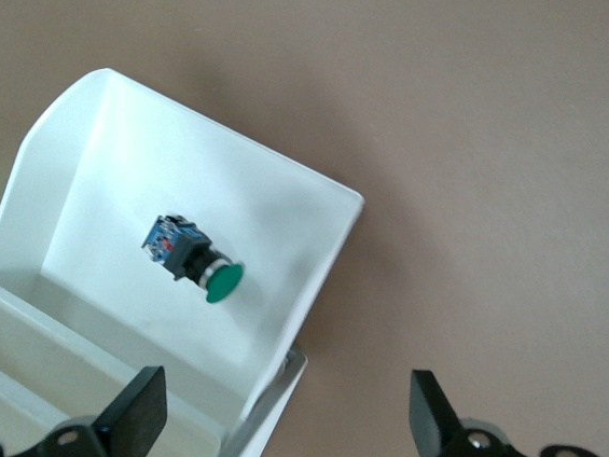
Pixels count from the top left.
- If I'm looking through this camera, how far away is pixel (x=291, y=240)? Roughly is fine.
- 13 inches.
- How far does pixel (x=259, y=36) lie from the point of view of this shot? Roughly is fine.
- 16 inches.
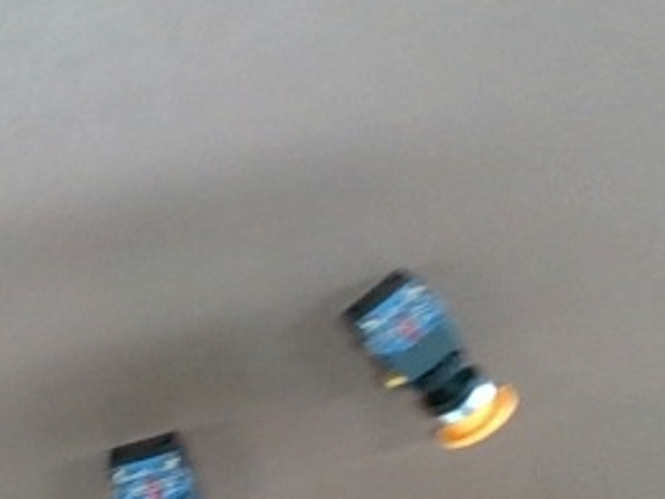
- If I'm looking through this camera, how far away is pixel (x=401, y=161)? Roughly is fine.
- 18 inches.
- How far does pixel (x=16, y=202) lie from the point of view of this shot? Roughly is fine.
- 17 inches.
